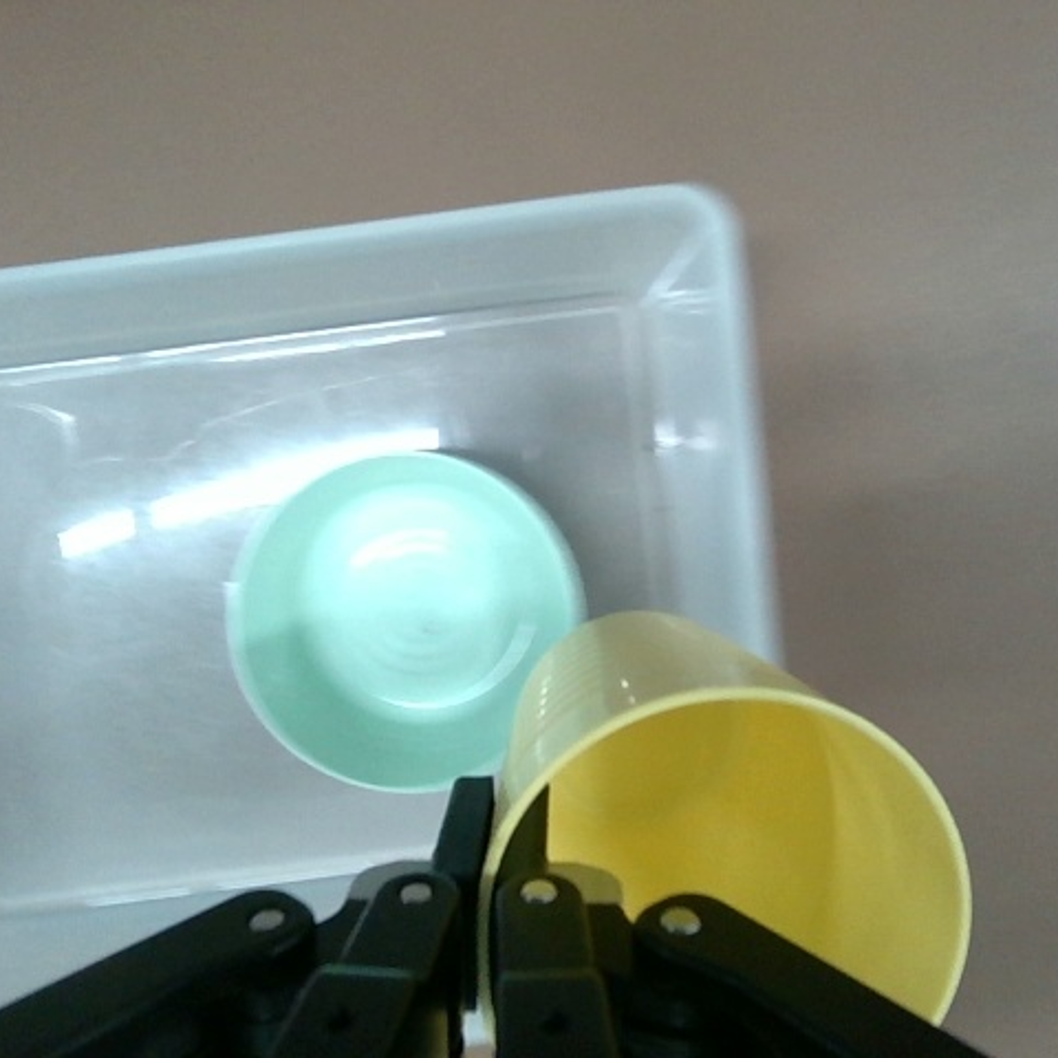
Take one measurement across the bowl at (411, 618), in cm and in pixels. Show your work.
True size ≈ 12.6 cm
Edges: (307, 761), (481, 467)
Size in pixels = sqrt((481 - 307)^2 + (761 - 467)^2) = 342 px
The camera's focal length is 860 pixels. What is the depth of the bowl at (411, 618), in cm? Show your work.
Depth = focal length * true size / size in pixels = 860 * 12.6 / 342 = 31.7 cm
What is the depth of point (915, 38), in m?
0.320
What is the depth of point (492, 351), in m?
0.329
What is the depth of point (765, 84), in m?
0.320
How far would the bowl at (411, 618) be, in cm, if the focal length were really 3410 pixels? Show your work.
Depth = focal length * true size / size in pixels = 3410 * 12.6 / 342 = 125.6 cm
